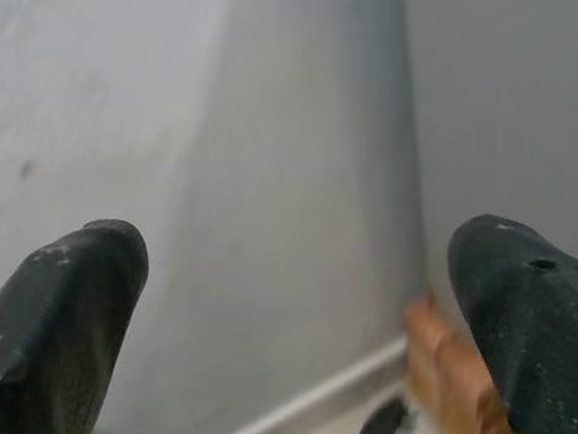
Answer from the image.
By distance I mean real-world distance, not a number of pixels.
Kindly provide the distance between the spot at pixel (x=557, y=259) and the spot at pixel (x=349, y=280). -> The spot at pixel (x=557, y=259) and the spot at pixel (x=349, y=280) sit about 29.8 in from each other.
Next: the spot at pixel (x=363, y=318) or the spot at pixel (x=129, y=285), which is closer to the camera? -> Depth-wise, of the spot at pixel (x=363, y=318) and the spot at pixel (x=129, y=285), the nearer is the spot at pixel (x=129, y=285).
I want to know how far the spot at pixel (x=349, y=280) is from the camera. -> In this image, the depth of the spot at pixel (x=349, y=280) is roughly 32.7 in.
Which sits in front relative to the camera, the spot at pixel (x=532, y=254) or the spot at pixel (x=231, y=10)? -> The nearer to the camera, of the spot at pixel (x=532, y=254) and the spot at pixel (x=231, y=10), is the spot at pixel (x=532, y=254).
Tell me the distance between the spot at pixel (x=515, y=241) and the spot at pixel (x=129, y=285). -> The straight-line distance between the spot at pixel (x=515, y=241) and the spot at pixel (x=129, y=285) is 2.8 in.
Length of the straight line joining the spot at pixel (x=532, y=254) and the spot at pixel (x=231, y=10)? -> The vector from the spot at pixel (x=532, y=254) to the spot at pixel (x=231, y=10) has a length of 20.9 in.
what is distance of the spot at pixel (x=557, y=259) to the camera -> The spot at pixel (x=557, y=259) lies at roughly 3.2 in from the camera.
